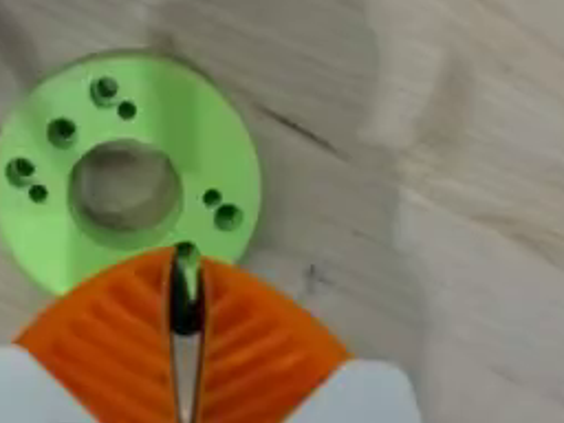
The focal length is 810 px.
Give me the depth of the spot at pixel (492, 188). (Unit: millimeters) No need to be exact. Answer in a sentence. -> The camera is 300 millimetres from the spot at pixel (492, 188).
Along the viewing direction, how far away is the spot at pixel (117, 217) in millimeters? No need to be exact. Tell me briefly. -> Looks like 277 millimetres.
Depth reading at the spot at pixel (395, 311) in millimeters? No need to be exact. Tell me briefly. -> About 311 millimetres from the camera.
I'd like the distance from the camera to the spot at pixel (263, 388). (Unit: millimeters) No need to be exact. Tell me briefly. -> Maybe 150 millimetres.
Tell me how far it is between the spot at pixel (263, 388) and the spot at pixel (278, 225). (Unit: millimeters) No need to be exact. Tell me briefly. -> Approximately 145 millimetres.
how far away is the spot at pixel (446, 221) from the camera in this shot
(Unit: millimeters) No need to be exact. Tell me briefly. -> 301 millimetres or so.
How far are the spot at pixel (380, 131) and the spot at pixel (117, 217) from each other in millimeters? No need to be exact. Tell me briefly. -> Somewhere around 95 millimetres.
